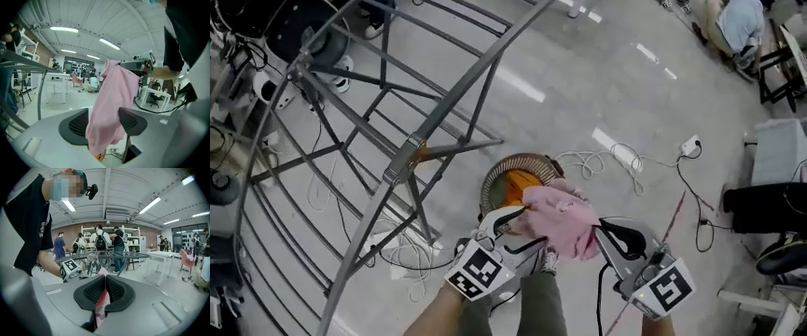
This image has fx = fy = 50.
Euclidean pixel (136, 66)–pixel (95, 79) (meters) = 2.33
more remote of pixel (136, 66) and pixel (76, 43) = pixel (76, 43)
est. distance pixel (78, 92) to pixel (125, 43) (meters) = 3.48
